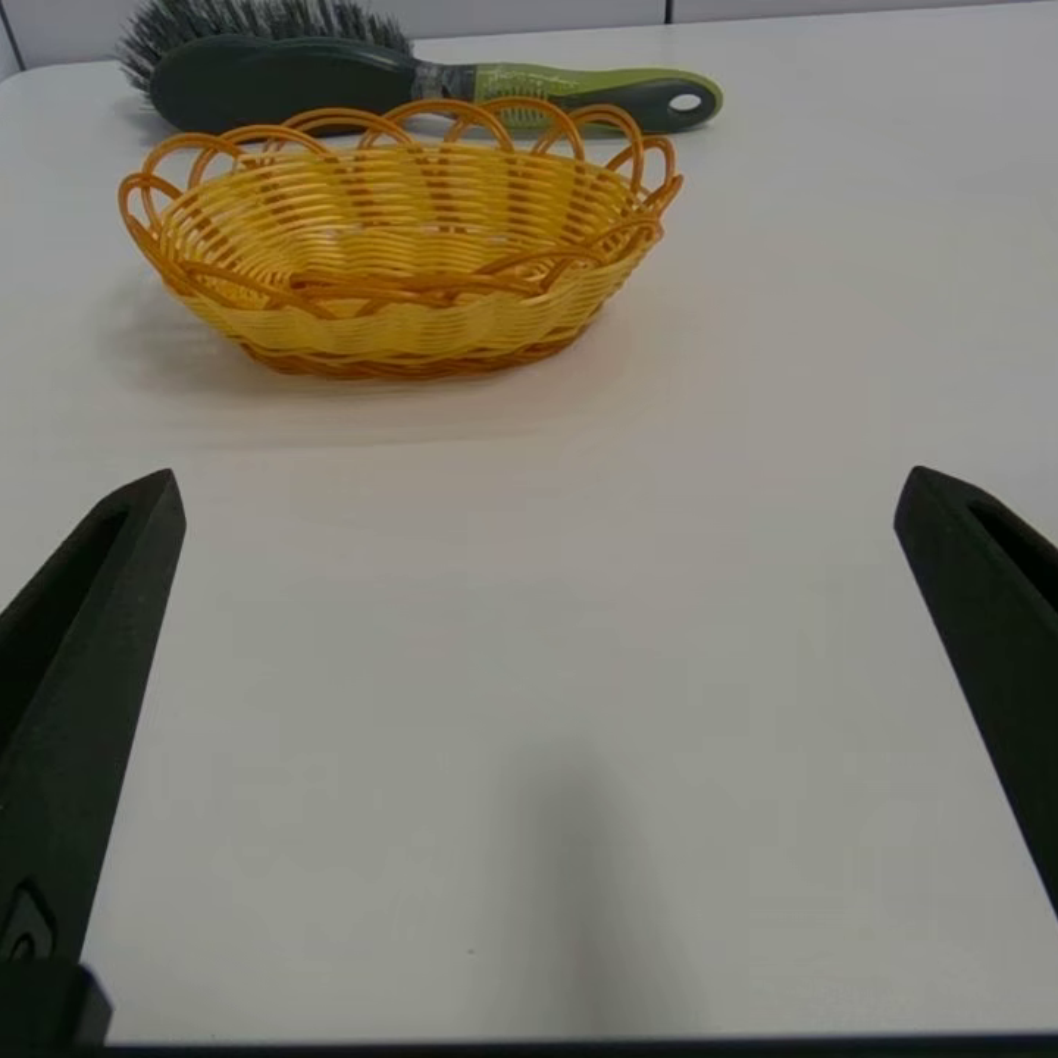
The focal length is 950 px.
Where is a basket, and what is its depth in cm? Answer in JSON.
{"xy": [398, 254], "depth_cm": 35.0}
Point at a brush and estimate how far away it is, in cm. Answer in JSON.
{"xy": [235, 63], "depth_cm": 44.9}
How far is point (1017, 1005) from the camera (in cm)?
16.6
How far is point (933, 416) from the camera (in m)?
0.292
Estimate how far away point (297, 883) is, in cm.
19.1
